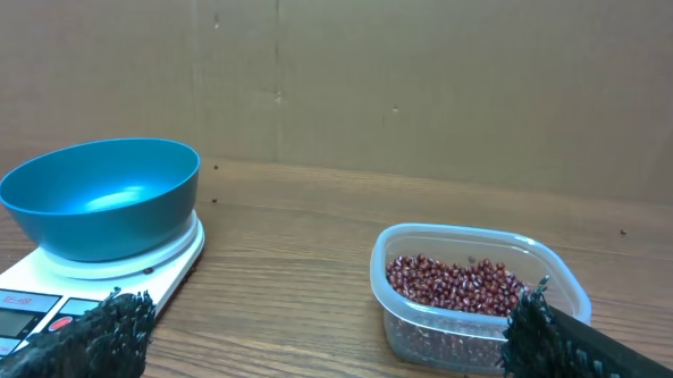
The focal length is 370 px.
The white scale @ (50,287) is positioned to the gripper's left.
The photo places the blue bowl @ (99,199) at a depth of 40.9 centimetres.
The lateral offset of the blue bowl from the gripper fingertips is 26.4 centimetres left.
From the lens, the white scale is about 31.7 centimetres away.
